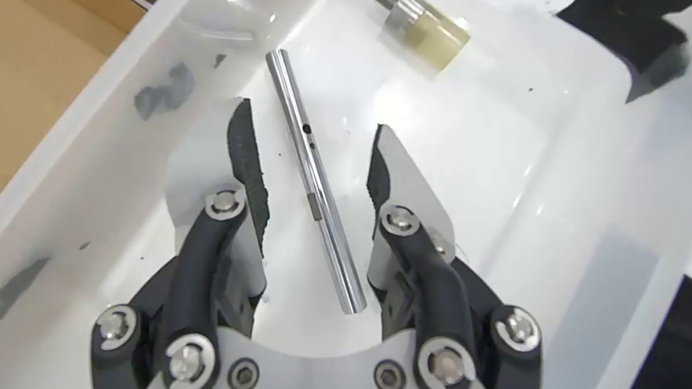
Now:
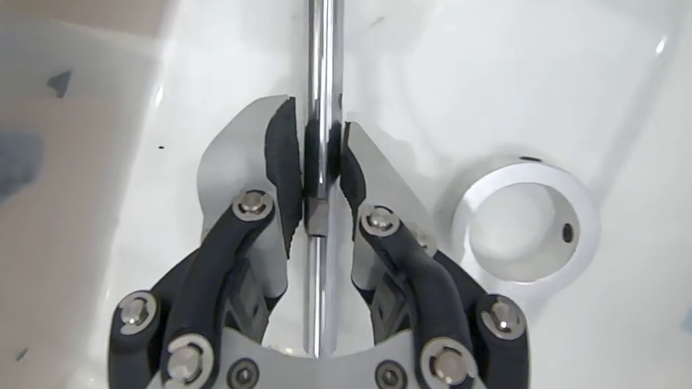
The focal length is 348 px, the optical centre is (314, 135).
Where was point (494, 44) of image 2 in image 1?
[454, 126]
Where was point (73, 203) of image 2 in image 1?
[164, 151]
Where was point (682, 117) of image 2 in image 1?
[558, 194]
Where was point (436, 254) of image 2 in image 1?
on the gripper
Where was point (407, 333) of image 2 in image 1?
on the gripper
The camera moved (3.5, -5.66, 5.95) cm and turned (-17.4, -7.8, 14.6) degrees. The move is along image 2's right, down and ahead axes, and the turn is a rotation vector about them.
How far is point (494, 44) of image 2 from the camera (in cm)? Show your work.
Same point in image 1: (454, 126)
Lens distortion: small
Without the rotation = (454, 126) rotated by (17.4, 7.8, -14.6) degrees = (503, -36)
Shift in y = -36 - 44 = -80 px
Pixels from centre = -36 - 135 = -171 px
Depth = (focal length × move down - pixels from centre × move ahead) / shift = (348 × (-5.66) - (-171) × 5.95) / (-80) = (-1969.68 - (-1017.45)) / (-80) = -952.23 / (-80) = 11.9 cm
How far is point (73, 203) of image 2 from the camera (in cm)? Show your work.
Same point in image 1: (164, 151)
Lens distortion: too large to triangulate
Estimated depth ≈ 12.8 cm
